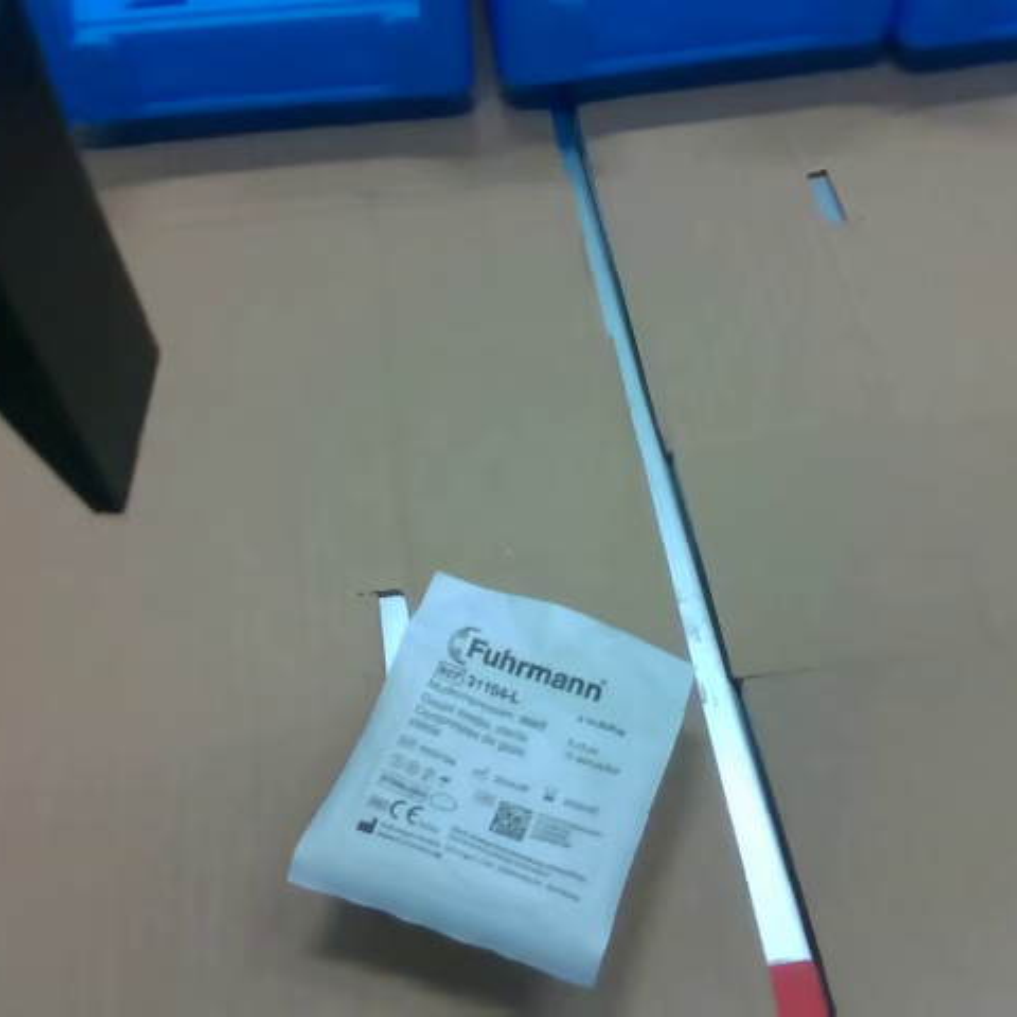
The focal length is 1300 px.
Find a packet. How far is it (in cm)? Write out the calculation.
Location: (496, 772)
Endpoints: (440, 932), (556, 604)
Apparent size = √((556 − 440)² + (932 − 604)²) = 348 px
Real size ≈ 8.4 cm
Depth = focal length × real size ÷ apparent size = 1300 × 8.4 ÷ 348 = 31.4 cm
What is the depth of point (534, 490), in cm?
39.4
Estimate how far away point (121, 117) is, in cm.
47.6
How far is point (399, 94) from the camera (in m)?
0.482
